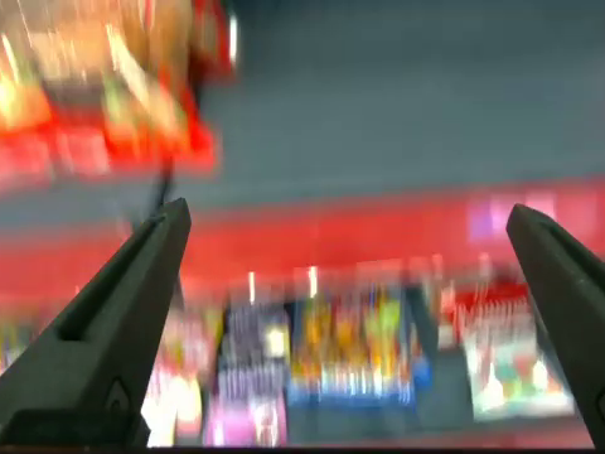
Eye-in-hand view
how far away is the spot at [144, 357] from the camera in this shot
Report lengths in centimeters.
Estimated at 9.1 centimeters.
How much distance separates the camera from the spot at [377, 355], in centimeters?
The depth is 45.7 centimeters.
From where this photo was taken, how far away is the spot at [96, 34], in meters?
0.210 meters or so.
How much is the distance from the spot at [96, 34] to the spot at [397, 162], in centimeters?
16.0 centimeters
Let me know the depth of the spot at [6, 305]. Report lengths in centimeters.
Around 21.0 centimeters.
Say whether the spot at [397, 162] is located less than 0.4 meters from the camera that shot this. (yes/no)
yes
